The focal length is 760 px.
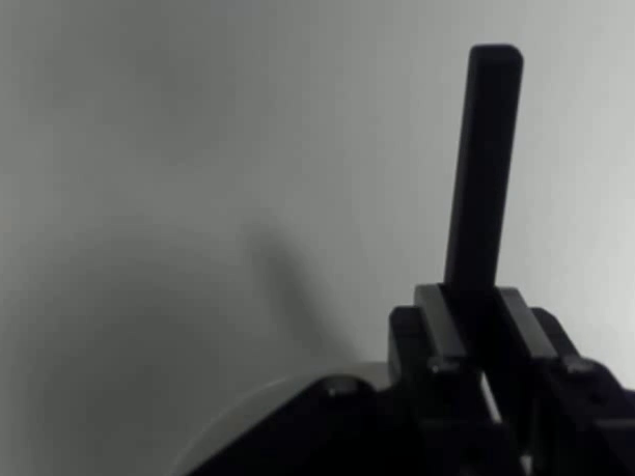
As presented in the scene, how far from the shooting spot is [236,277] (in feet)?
0.922

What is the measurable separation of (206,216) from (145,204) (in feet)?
0.082

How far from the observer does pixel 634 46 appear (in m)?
0.272

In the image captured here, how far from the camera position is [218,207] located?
0.287m

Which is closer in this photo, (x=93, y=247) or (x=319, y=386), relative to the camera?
(x=319, y=386)

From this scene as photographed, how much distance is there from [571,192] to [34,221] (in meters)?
0.203

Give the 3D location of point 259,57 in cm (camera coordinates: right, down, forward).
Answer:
(-2.2, -7.0, 29.7)

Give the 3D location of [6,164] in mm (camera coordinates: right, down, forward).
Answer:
(-123, -29, 306)

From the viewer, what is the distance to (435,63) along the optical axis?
28.4cm

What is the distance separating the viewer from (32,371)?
28.7 cm

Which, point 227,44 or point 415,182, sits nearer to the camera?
point 415,182

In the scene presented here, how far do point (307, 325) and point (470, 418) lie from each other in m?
0.161

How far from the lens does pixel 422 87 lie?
283 mm

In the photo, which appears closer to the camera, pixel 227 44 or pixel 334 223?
pixel 334 223

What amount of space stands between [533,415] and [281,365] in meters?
0.149

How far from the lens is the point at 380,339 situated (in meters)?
0.268

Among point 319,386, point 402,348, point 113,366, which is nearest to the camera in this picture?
point 319,386

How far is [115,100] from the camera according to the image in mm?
303

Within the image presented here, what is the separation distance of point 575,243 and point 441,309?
0.415 ft

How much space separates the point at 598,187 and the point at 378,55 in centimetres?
9.5

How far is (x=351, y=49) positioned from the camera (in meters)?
0.291

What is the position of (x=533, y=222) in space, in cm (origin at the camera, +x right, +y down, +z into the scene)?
(7.7, -0.6, 26.6)

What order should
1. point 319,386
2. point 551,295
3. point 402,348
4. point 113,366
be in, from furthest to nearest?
point 113,366 > point 551,295 > point 402,348 > point 319,386
